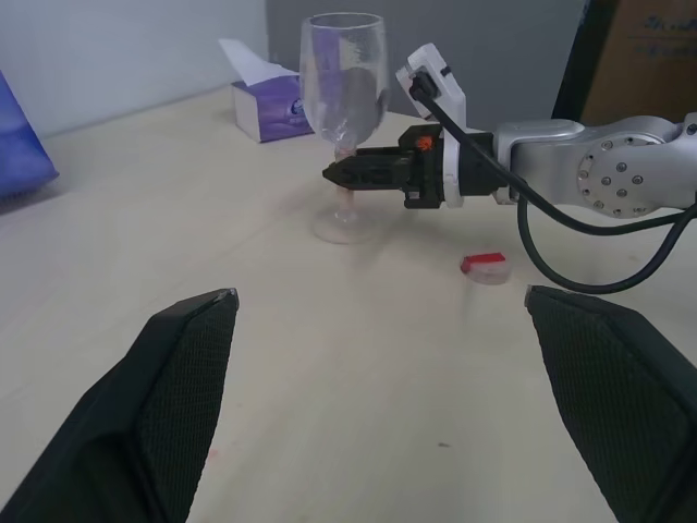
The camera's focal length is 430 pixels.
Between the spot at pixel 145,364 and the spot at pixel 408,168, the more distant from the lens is the spot at pixel 408,168.
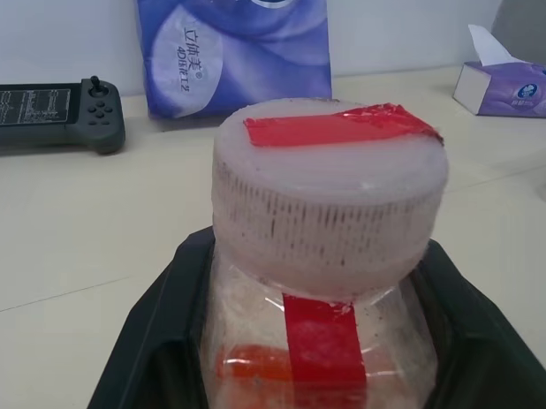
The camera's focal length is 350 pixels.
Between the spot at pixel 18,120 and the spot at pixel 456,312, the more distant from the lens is the spot at pixel 18,120.
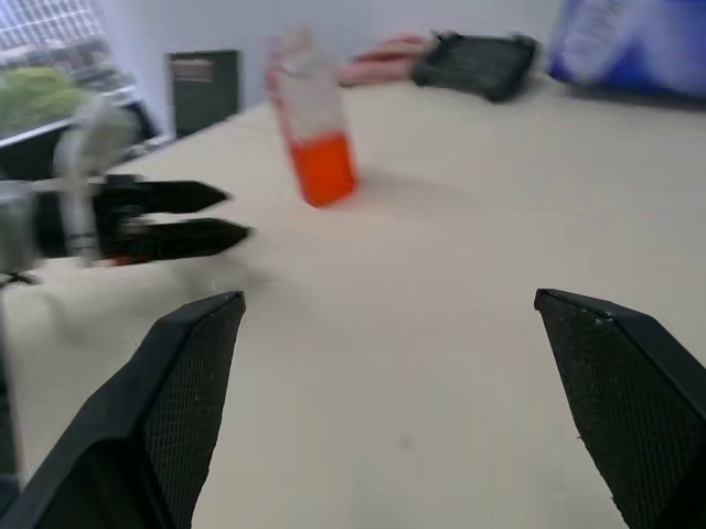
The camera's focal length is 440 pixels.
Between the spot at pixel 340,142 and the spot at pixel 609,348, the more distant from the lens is the spot at pixel 340,142.
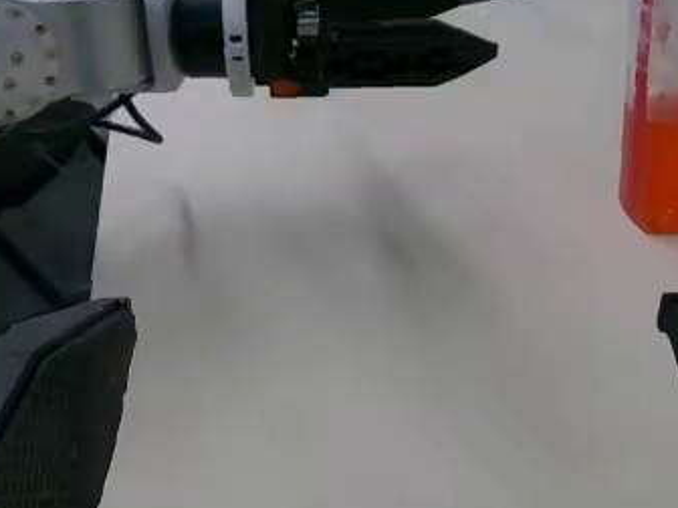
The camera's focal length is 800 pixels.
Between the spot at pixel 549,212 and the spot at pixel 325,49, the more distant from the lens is the spot at pixel 549,212.
